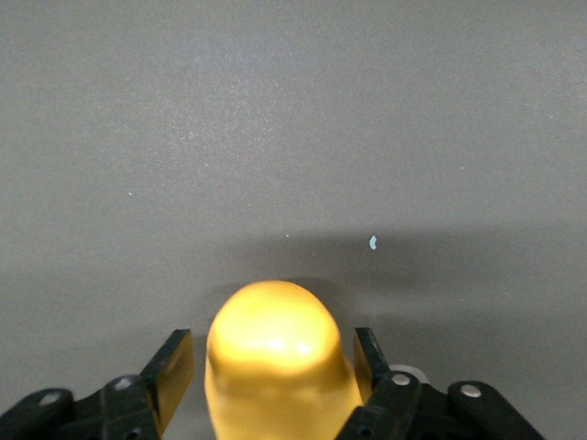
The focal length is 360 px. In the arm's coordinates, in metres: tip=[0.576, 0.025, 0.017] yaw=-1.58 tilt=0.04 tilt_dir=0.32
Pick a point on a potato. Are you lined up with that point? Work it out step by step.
Potato: pixel (276, 348)
Going straight down, the gripper lands at: (274, 358)
Offset right in the picture ≈ 0.005 m
Offset up in the picture ≈ 0.020 m
Picture right, in the arm's axes = (cos(yaw), sin(yaw)) = (cos(-1.58), sin(-1.58)) = (-0.009, -1.000)
Picture up, in the arm's axes = (-sin(yaw), cos(yaw)) = (1.000, -0.009)
Move = offset right · picture right + offset up · picture up = 0.005 · (-0.009, -1.000) + 0.020 · (1.000, -0.009) = (0.020, -0.005) m
Goal = tip + move = (0.576, 0.025) + (0.020, -0.005) = (0.596, 0.020) m
Distance to move = √(0.020² + (-0.005)²) = 0.021 m
Lined up (within 0.02 m)? 0.021 ≥ 0.02, so no
